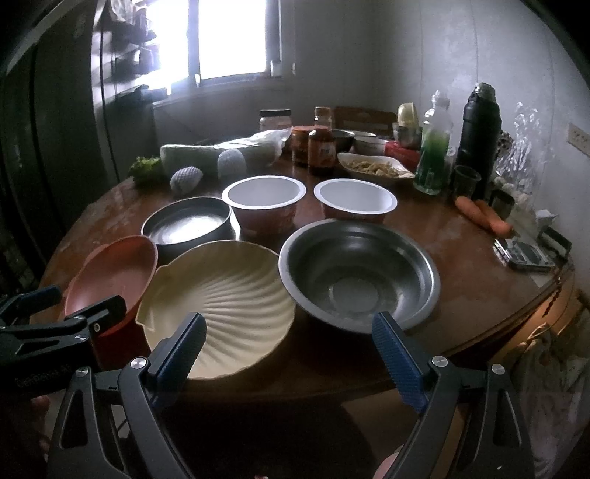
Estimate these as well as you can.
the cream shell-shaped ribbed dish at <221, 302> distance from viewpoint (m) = 0.20
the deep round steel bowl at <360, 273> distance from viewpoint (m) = 0.24
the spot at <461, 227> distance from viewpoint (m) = 0.32
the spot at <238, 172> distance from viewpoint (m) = 0.43
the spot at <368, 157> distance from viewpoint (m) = 0.52
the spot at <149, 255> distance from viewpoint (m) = 0.23
